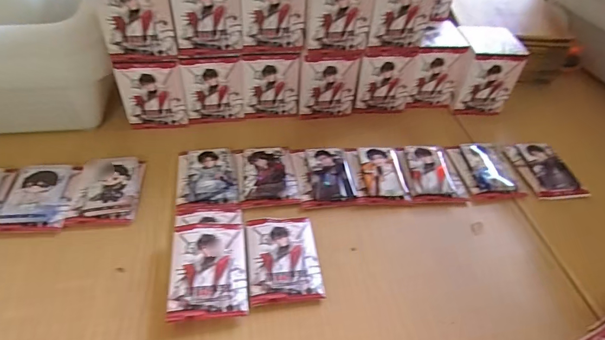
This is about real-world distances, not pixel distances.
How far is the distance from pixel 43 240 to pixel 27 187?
0.245ft

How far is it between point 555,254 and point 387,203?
0.649ft

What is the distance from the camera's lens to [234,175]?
510mm

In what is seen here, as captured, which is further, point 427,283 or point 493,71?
point 493,71

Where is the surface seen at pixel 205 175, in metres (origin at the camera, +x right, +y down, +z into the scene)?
(-0.120, 0.007, 0.494)

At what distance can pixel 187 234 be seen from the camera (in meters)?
0.420

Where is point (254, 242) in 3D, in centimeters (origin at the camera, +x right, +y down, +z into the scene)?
(-5.2, 7.9, 43.4)

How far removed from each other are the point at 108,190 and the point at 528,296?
0.483m

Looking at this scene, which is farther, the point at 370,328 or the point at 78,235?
the point at 78,235

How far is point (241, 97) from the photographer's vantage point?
1.909 feet

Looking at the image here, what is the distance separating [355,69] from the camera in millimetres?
575

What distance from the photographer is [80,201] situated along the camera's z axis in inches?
18.37

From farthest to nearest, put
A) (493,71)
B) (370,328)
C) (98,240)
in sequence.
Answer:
(493,71) → (98,240) → (370,328)

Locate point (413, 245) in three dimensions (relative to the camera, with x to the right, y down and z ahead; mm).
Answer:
(126, 86, 453)

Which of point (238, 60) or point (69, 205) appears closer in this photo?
point (69, 205)

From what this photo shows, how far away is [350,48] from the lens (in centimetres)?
54.2

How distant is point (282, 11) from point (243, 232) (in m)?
0.281

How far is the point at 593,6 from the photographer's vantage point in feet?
2.475

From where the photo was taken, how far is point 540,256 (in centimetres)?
46.0

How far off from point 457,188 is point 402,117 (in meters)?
0.175

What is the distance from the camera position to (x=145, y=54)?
0.501 meters

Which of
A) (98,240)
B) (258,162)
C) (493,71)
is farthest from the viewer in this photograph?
(493,71)

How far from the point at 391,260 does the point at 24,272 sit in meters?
0.384
